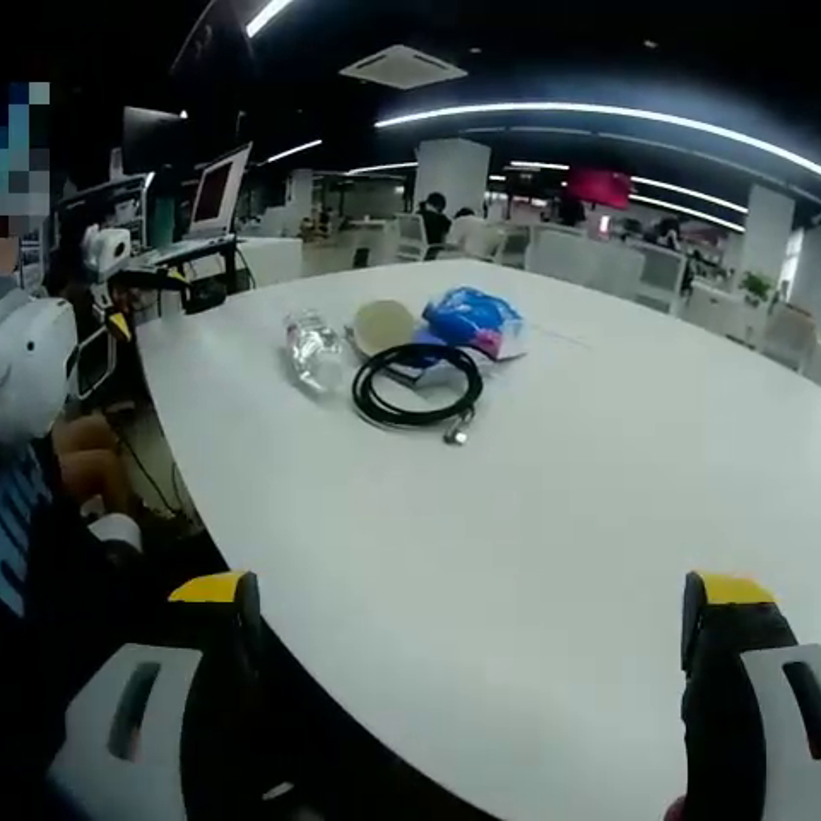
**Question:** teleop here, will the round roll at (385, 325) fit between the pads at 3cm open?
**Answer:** No

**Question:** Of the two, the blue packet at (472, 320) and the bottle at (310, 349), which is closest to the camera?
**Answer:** The bottle

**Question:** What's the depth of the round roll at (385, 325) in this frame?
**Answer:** About 39.7cm

